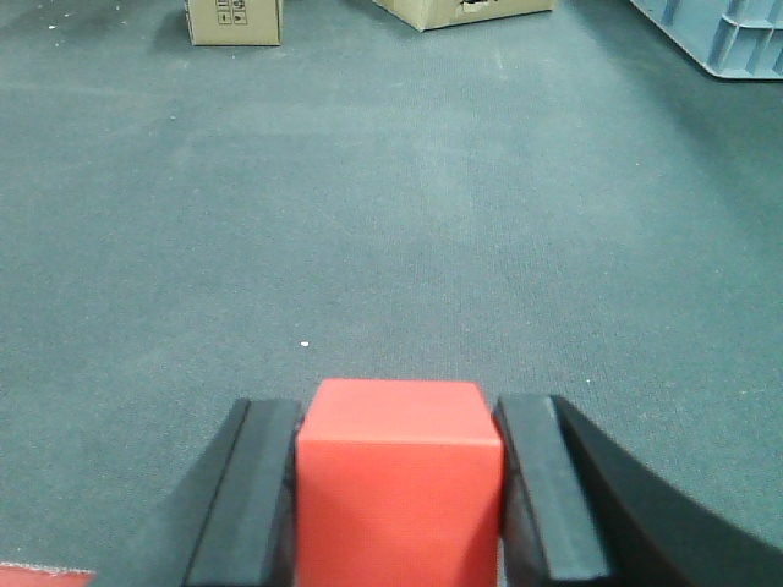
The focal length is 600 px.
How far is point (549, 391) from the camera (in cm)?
40.2
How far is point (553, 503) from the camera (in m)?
0.083
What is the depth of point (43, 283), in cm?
46.3
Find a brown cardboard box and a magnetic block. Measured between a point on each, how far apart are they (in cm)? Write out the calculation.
Brown cardboard box: pixel (215, 21), depth ≈ 78.2 cm
Magnetic block: pixel (400, 457), depth ≈ 9.6 cm
Gap in the image plane ≈ 41.9 cm
Depth gap = 78.2 - 9.6 = 68.6 cm
Distance = √(gap in the image plane² + depth gap²) = √(41.9² + 68.6²) = 80.4 cm
